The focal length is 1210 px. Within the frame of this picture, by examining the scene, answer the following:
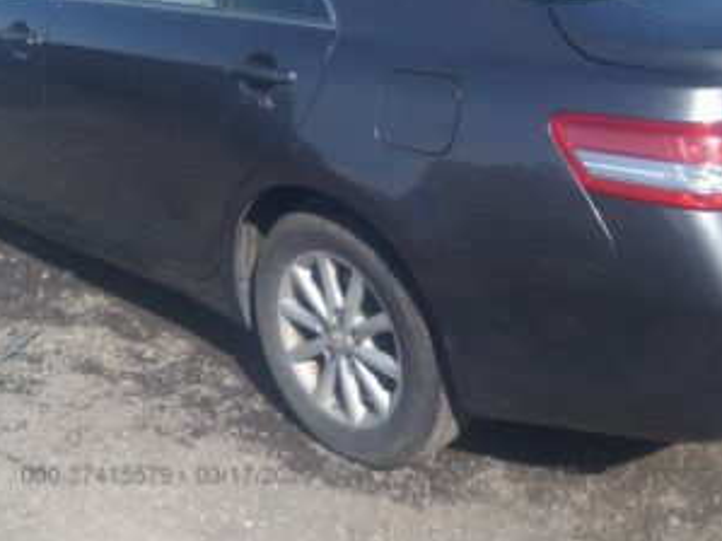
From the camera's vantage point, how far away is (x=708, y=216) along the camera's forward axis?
244cm

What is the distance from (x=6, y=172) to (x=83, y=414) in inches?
44.6

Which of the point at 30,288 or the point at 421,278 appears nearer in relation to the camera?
the point at 421,278

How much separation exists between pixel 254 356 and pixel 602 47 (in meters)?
1.84

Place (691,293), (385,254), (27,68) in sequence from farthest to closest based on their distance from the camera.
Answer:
1. (27,68)
2. (385,254)
3. (691,293)

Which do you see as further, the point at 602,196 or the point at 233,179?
the point at 233,179

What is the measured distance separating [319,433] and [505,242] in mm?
1006

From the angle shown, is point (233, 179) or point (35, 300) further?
point (35, 300)

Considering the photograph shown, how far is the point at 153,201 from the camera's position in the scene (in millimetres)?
3721

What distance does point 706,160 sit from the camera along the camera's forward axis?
2425mm

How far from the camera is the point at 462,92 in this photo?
274 cm

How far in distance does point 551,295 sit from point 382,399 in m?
0.72

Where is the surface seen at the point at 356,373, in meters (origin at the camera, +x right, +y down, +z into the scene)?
(-0.01, 0.27, 3.27)

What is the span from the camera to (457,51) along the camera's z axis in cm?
276

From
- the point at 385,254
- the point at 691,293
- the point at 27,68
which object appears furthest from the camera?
the point at 27,68

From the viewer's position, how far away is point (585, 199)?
100 inches

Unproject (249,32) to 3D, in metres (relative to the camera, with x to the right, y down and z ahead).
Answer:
(-0.30, -0.65, 3.26)

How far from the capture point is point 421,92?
2819mm

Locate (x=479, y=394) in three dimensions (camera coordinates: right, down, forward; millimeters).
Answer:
(288, 299, 2944)

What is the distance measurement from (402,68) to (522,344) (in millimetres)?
711

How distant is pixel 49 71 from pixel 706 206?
2.35 m

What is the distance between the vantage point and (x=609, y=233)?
252 centimetres

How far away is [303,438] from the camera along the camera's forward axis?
352 centimetres
